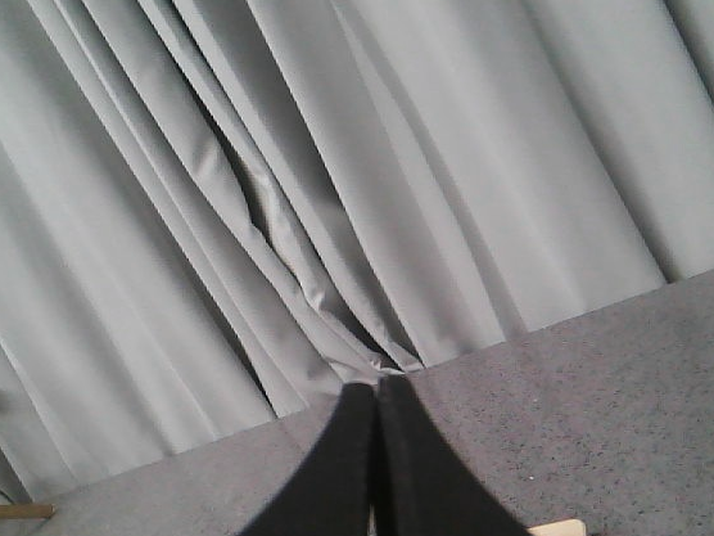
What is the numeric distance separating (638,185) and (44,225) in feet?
2.52

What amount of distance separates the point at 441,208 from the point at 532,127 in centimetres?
14.3

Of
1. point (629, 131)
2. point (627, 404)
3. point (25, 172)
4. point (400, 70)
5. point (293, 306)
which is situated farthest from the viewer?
point (25, 172)

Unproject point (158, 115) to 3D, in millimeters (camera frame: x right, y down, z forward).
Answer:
(-233, -180, 750)

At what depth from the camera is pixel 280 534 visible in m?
0.07

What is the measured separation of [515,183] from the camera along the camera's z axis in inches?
26.65

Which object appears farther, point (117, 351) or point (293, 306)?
point (117, 351)

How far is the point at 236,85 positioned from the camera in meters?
0.70

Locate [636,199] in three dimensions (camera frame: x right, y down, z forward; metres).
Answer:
(0.296, -0.072, 0.657)

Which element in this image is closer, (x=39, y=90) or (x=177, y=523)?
(x=177, y=523)

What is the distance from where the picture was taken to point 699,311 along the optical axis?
583 mm

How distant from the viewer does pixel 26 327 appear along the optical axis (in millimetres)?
926

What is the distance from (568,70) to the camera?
63.2 cm

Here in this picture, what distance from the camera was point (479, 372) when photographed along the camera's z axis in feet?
2.28

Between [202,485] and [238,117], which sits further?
[202,485]

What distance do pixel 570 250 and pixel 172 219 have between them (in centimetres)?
47.8

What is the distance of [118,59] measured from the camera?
74.1cm

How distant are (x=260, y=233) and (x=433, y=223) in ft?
0.68

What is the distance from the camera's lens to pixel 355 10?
2.297 ft

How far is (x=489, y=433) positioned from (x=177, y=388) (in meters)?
0.51

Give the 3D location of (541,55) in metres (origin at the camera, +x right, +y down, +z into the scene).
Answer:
(0.188, -0.216, 0.632)

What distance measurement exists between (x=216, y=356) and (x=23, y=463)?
1.371 feet

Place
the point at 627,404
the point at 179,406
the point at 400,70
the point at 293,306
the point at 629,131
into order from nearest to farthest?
the point at 627,404
the point at 629,131
the point at 400,70
the point at 293,306
the point at 179,406
